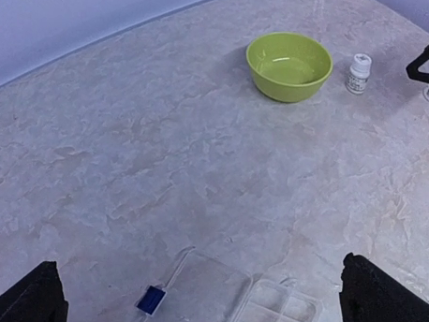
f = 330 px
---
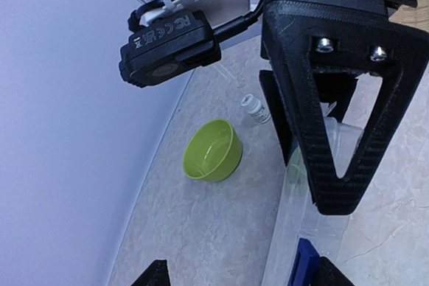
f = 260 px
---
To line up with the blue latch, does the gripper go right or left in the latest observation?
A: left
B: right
B
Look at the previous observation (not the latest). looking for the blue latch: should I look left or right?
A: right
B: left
B
